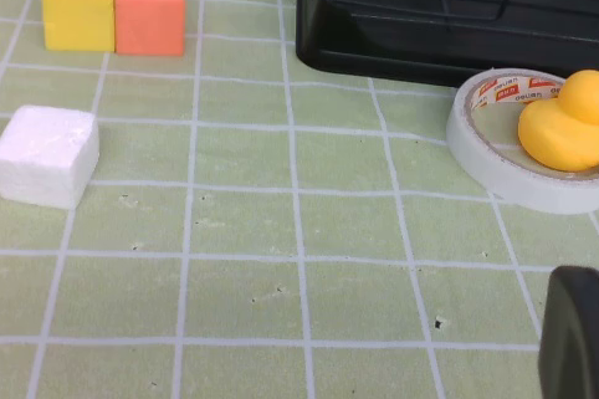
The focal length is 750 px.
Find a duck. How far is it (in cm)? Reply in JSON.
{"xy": [563, 132], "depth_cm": 39.4}
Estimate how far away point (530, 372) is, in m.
0.302
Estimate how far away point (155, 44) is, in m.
0.428
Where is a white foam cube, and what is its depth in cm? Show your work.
Position in the image: (45, 157)
Edge pixels: (37, 204), (52, 109)
Span in the image = sqrt((52 - 37)^2 + (204 - 109)^2) = 96 px
True span ≈ 4.4 cm
Distance = focal length * true span / span in the image = 750 * 4.4 / 96 = 34.4 cm
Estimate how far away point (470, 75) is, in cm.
44.9
